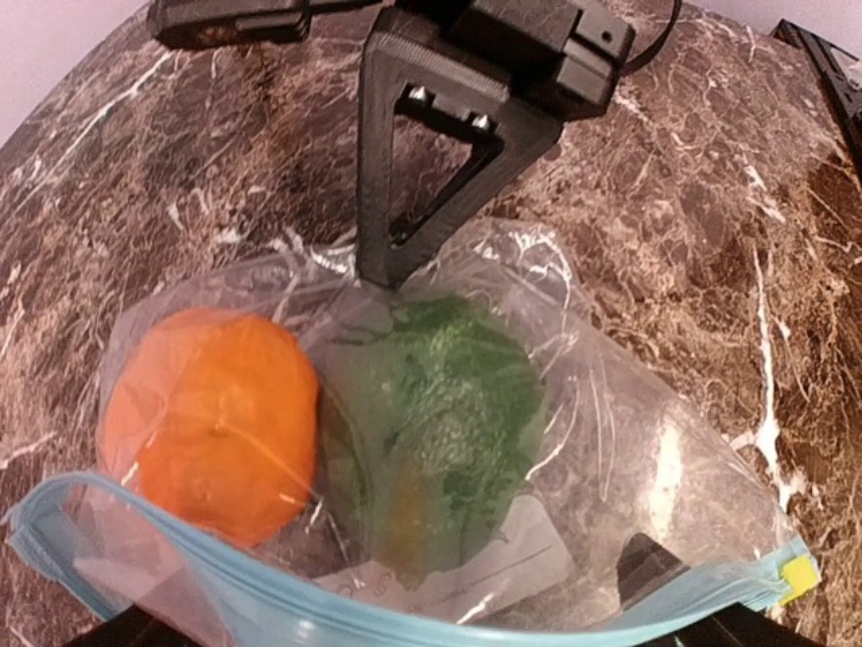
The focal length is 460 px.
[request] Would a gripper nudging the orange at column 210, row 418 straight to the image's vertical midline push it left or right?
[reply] right
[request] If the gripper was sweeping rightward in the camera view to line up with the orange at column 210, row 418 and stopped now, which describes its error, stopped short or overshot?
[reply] overshot
